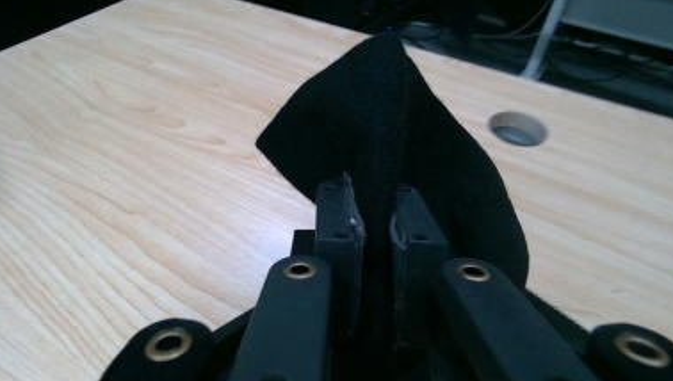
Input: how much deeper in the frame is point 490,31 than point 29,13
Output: about 46.2 inches
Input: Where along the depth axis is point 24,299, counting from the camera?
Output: about 9.2 inches
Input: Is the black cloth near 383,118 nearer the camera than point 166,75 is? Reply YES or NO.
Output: YES
